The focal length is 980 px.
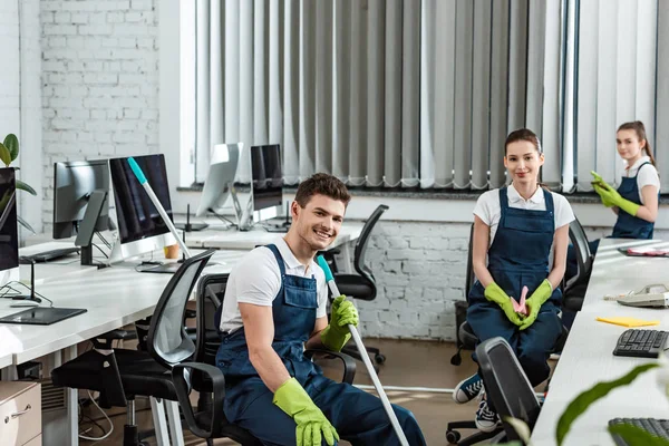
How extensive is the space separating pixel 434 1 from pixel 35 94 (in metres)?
2.63

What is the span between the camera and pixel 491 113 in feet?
19.2

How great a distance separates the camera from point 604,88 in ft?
18.6

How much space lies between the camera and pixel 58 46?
638 centimetres

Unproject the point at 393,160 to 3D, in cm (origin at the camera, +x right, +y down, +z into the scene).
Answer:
(36, -39, 601)

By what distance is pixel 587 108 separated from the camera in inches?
225

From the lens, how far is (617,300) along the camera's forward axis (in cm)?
339

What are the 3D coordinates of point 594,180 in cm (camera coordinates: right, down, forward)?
(151, -25, 567)

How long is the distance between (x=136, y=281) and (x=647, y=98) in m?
3.26

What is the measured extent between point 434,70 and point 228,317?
11.4 ft

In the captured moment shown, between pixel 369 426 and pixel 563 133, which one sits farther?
pixel 563 133

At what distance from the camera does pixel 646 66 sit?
5621 mm

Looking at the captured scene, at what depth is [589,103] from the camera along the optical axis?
571 cm

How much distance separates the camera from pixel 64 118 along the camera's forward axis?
6.41 metres

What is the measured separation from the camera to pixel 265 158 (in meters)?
5.55

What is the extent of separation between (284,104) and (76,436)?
321 centimetres

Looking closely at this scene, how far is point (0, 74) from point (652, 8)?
3878 mm

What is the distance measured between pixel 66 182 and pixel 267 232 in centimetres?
149

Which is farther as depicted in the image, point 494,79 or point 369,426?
point 494,79

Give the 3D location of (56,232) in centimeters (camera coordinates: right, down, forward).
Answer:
(-122, 4, 430)

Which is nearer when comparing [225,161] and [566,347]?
[566,347]
